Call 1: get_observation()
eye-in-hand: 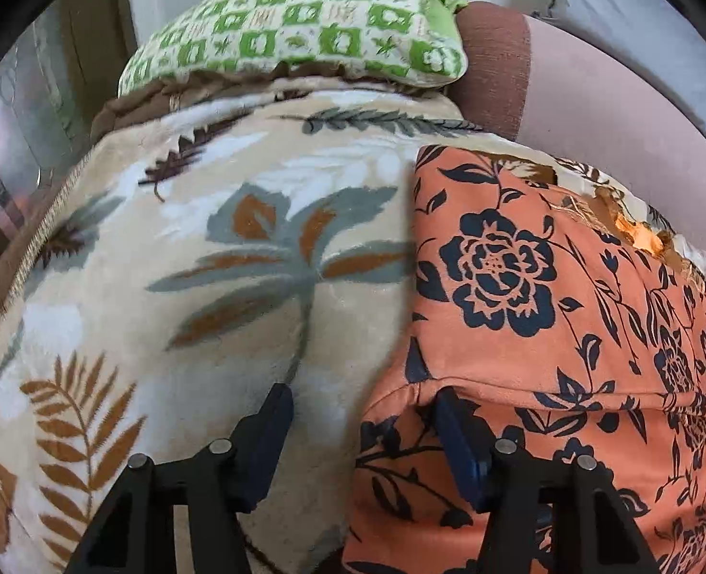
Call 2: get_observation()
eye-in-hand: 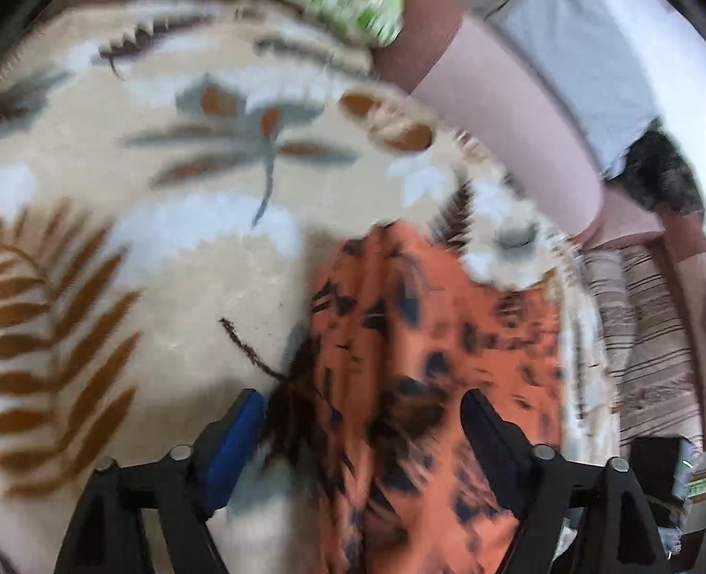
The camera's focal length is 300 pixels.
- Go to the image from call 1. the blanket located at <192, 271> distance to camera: 16.0 cm.
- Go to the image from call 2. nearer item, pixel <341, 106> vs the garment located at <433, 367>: The garment located at <433, 367>.
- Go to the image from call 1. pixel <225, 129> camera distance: 25.5 cm.
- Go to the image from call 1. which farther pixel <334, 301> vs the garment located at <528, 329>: Pixel <334, 301>.
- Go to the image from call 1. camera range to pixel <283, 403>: 10.1 cm.
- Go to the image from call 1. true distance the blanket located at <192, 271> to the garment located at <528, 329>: 18.7 cm.
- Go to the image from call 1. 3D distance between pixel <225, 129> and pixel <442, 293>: 27.3 cm.
